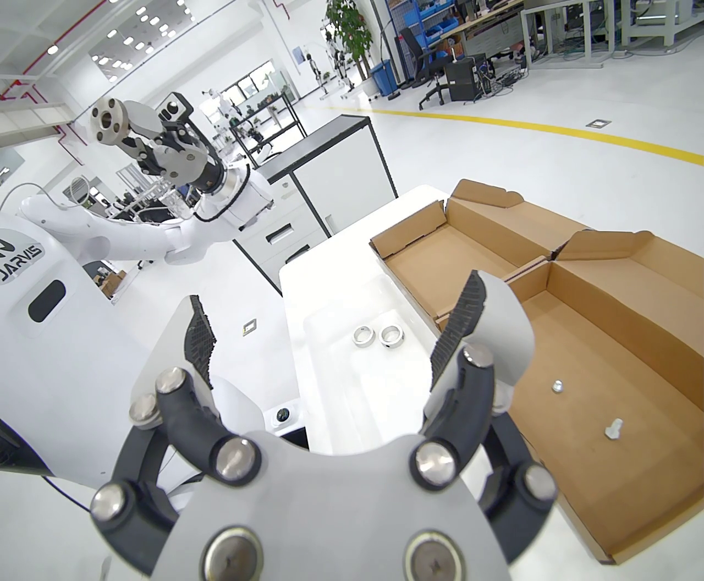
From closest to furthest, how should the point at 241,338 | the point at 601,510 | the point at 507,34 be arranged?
the point at 601,510 < the point at 241,338 < the point at 507,34

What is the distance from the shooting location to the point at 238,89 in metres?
5.061

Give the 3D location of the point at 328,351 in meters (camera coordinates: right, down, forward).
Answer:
(-0.020, 0.152, 0.583)

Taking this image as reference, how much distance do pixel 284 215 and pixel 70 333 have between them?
844 millimetres

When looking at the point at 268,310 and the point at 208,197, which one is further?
the point at 268,310

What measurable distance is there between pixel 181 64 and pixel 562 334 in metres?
6.803

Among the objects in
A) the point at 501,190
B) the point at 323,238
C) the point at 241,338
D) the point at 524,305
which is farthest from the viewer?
the point at 241,338

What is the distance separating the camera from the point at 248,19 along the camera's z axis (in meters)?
4.619

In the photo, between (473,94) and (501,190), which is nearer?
(501,190)

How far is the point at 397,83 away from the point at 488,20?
71.61 inches

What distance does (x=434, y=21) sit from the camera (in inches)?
152.37

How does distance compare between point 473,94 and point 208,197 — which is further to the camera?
point 473,94

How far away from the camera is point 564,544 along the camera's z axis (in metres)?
0.245

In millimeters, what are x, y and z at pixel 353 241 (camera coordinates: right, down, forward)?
(50, -127, 834)

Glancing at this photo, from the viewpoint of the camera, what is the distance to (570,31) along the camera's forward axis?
2771 millimetres

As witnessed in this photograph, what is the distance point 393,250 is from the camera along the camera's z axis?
69.6cm

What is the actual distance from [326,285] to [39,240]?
54.8 cm

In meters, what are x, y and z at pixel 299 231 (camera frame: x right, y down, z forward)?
(-0.164, -0.217, 1.142)

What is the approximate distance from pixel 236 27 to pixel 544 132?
5654mm

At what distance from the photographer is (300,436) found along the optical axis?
0.854 meters

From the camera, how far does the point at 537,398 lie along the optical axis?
1.148 feet

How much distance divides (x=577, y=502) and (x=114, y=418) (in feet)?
1.924

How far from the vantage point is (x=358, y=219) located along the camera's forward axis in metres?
1.177
